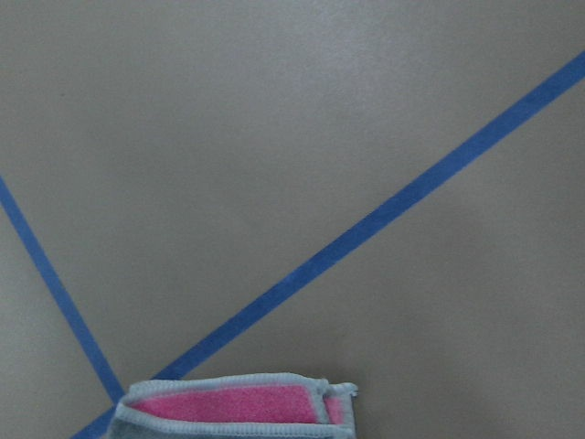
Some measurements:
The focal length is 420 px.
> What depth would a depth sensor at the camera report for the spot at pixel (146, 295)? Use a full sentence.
Measured from the camera, the spot at pixel (146, 295) is 248 mm away.
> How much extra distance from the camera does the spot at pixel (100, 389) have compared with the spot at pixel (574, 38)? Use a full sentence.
From the camera, the spot at pixel (100, 389) is more distant than the spot at pixel (574, 38) by 50 mm.
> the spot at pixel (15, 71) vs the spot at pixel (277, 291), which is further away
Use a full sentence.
Comparing the spot at pixel (15, 71) with the spot at pixel (277, 291), the object at greater depth is the spot at pixel (15, 71).
